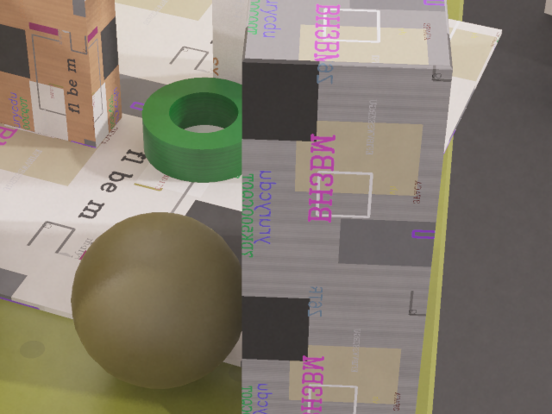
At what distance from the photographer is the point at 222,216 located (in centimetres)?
64.6

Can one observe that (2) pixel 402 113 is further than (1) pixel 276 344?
No

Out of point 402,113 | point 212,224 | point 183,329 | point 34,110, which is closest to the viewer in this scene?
point 402,113

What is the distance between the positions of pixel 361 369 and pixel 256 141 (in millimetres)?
98

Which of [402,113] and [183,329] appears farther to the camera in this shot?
[183,329]

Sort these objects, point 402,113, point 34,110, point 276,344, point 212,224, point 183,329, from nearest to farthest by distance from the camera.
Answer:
1. point 402,113
2. point 276,344
3. point 183,329
4. point 212,224
5. point 34,110

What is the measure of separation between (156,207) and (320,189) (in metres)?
0.230

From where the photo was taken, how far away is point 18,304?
60.5 centimetres

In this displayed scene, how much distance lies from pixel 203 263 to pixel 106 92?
0.562 feet

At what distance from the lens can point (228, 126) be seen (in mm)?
694

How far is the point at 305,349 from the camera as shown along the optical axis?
18.59 inches

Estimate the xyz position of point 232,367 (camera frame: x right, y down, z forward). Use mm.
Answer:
(-17, 64, 578)

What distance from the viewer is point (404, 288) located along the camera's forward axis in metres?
0.454

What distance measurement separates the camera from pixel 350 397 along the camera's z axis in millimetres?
485

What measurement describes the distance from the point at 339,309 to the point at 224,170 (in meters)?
0.212

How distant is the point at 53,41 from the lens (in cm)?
65.3

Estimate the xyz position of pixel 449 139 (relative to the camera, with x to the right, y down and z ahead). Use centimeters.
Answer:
(8.2, -3.2, 69.4)

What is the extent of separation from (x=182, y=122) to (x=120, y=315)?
186 mm

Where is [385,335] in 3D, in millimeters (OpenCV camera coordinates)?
(35, 41, 467)

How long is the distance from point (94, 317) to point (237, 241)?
0.117m

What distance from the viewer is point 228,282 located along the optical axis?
0.536m

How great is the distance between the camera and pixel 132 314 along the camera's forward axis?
523 millimetres

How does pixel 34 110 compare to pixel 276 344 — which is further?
pixel 34 110
